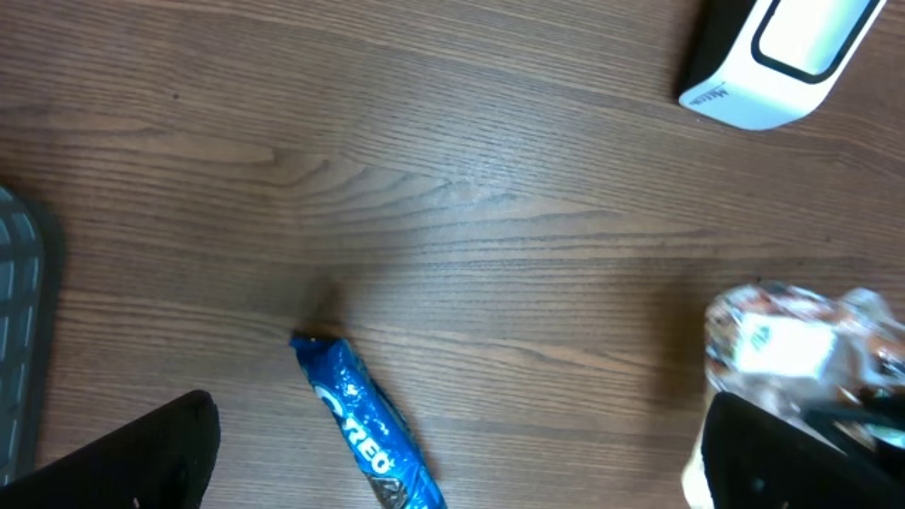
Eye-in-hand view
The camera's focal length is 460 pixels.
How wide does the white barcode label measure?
~4.1 cm
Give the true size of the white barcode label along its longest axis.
~6.1 cm
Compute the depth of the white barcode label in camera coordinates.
~30.8 cm
